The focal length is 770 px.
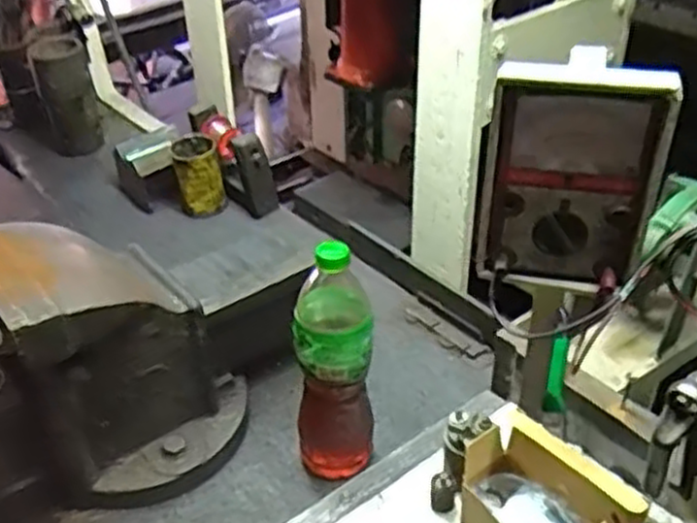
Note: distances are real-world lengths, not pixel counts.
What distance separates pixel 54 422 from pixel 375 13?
95.0cm

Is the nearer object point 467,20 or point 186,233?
point 467,20

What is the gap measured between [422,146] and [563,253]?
52.9cm

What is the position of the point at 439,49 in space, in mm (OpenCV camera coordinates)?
(118, -281, 1046)

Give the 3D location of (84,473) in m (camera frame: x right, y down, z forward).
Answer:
(-0.265, 0.213, 0.750)

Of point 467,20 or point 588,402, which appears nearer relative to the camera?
point 588,402

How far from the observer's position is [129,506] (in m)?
0.78

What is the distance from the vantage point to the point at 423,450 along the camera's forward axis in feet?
2.67

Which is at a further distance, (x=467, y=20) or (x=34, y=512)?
(x=467, y=20)

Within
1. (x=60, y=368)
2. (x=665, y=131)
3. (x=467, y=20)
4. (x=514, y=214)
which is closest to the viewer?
(x=665, y=131)

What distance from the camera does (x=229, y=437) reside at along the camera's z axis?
829 millimetres

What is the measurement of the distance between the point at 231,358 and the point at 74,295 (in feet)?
0.90

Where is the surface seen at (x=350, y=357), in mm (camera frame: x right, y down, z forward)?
(2, 91, 728)

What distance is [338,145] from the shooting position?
1.95 m

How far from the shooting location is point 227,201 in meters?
1.25

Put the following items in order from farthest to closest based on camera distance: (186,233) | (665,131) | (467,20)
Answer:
(186,233) > (467,20) > (665,131)

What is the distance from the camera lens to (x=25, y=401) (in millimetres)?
685

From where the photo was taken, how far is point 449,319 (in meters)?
1.02

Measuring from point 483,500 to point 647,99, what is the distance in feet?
1.21

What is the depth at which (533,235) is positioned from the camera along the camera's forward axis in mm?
627

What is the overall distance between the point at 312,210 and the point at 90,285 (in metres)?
0.85

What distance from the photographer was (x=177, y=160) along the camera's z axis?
1197mm

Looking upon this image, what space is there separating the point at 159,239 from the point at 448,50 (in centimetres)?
53.2
